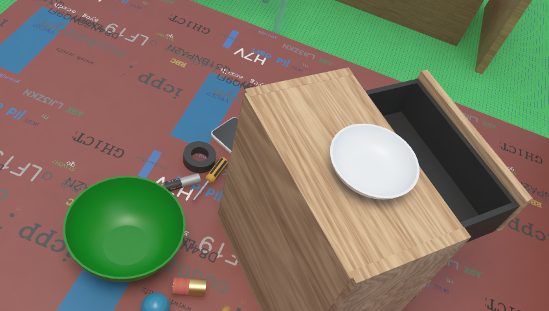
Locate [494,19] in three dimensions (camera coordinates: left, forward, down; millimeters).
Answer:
(-989, 2479, -612)

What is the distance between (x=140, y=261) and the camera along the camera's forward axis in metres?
0.868

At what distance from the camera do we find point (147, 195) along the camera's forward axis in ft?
2.960

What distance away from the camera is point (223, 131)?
105.7cm

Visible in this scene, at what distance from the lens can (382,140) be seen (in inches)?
26.99

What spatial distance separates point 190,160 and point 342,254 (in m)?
0.465

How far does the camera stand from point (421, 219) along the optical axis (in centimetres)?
64.2

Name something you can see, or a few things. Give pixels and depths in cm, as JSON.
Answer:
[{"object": "screwdriver", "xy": [213, 173], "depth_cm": 98.2}, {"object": "bowl", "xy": [374, 161], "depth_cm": 67.7}, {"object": "battery", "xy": [189, 286], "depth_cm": 83.7}]

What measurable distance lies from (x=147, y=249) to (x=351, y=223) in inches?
15.72

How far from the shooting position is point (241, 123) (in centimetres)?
74.4

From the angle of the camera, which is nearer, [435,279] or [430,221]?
[430,221]

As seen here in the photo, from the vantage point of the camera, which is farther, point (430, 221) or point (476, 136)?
point (476, 136)

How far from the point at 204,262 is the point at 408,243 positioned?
1.273ft

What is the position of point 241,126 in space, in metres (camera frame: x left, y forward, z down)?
(0.044, 0.747, -0.039)

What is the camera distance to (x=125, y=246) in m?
0.879

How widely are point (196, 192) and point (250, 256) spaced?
0.607ft

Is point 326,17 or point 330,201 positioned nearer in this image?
point 330,201

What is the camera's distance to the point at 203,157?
1.022 meters
